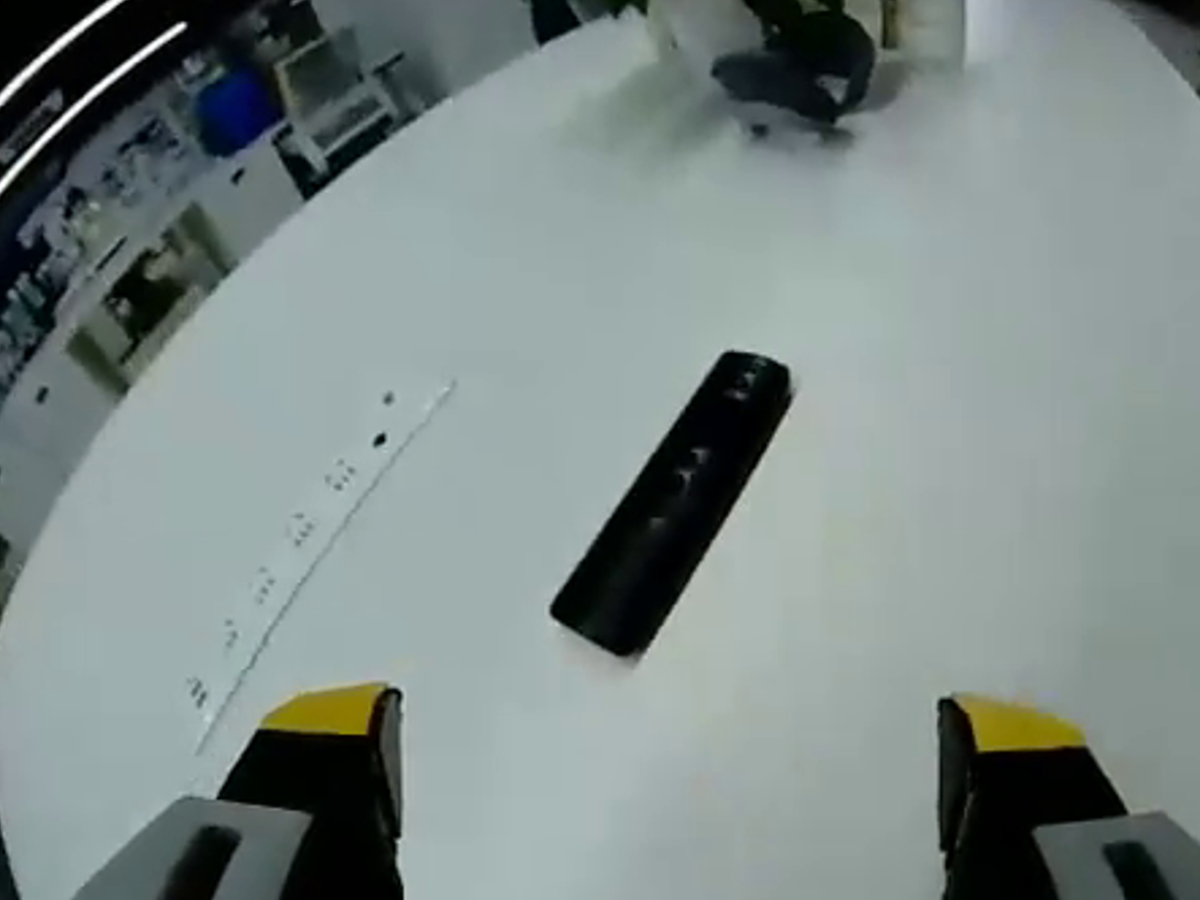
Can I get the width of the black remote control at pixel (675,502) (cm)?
4.2 cm

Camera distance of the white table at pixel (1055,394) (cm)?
23.9 cm

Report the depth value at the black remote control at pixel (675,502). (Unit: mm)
237 mm

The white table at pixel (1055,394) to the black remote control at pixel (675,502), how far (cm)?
19.3 cm

